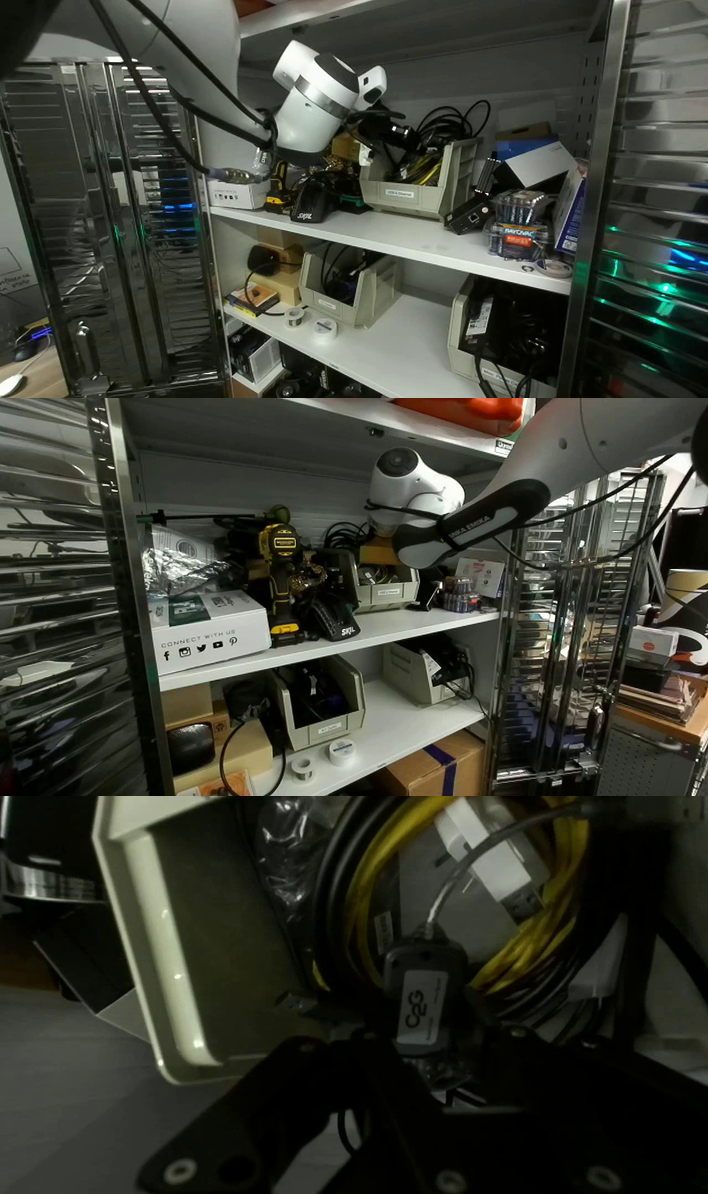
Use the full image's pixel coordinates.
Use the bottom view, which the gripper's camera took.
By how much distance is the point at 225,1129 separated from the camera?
86 mm

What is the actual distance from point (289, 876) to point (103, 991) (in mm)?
160

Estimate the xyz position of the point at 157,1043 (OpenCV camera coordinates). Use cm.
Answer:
(-7.6, 1.8, 15.7)

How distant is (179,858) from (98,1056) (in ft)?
0.893

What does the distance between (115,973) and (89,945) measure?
0.082ft

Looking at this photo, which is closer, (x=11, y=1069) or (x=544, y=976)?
(x=544, y=976)

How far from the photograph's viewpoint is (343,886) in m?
0.178

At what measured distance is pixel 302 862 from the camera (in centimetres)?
19.2

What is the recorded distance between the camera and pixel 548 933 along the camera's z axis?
0.200 m

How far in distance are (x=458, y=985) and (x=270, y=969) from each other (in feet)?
0.316

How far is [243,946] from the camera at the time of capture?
189mm

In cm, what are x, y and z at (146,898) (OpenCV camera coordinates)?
(-8.0, -3.7, 15.5)

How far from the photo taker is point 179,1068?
0.530ft

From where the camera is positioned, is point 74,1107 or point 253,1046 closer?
point 253,1046

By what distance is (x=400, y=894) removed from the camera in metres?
0.212

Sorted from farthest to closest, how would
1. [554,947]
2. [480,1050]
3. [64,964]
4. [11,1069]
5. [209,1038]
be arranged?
[11,1069] → [64,964] → [554,947] → [209,1038] → [480,1050]

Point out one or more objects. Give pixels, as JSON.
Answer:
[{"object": "grey cable", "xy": [425, 956]}, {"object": "white plug", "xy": [486, 856]}]

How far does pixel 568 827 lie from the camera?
181mm
